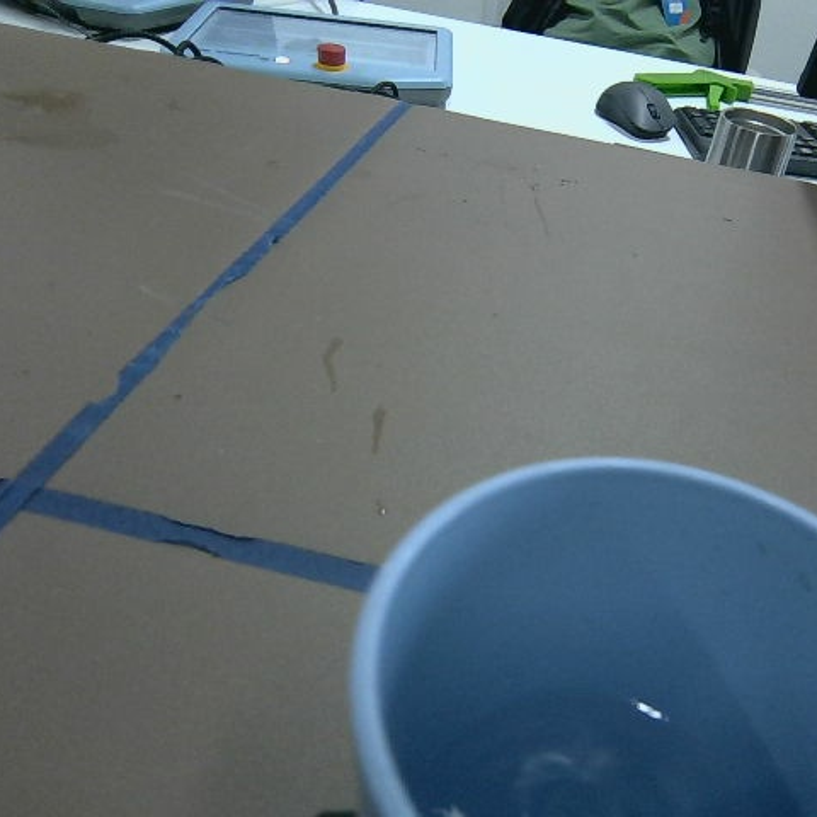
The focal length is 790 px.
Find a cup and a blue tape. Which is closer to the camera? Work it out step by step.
Cup: pixel (754, 140), depth ≈ 54.8 cm
Blue tape: pixel (92, 416), depth ≈ 26.7 cm
Depths: 26.7 < 54.8
Answer: blue tape
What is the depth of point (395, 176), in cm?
45.2
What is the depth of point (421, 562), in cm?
17.0
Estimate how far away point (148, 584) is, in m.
0.218
